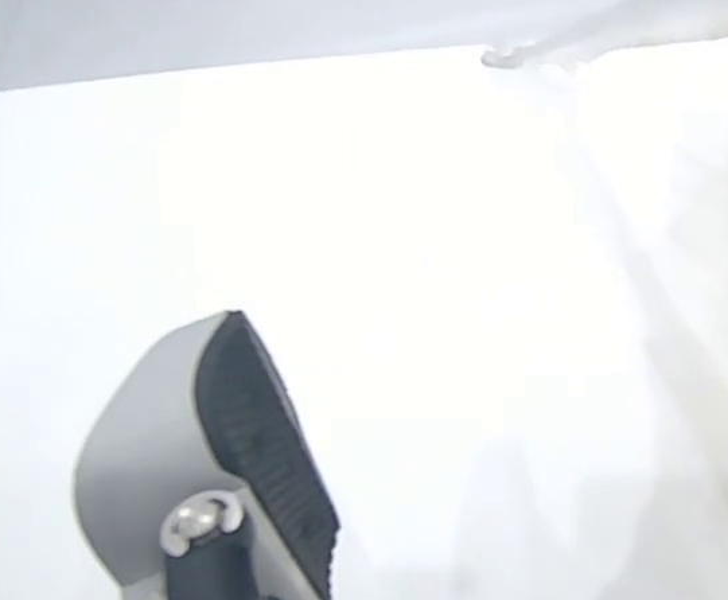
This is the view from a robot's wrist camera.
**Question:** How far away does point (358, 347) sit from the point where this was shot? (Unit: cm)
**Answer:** The depth is 26.8 centimeters.

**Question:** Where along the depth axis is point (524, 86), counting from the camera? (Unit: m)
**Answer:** Approximately 0.334 meters.

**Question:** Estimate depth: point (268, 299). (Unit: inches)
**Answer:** Roughly 11.5 inches from the viewpoint.

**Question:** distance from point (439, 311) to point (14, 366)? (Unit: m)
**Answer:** Around 0.173 meters, point to point.

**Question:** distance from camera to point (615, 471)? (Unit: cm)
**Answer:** Point (615, 471) sits about 21.2 centimeters away.

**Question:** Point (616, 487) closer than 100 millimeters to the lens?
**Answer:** Nope

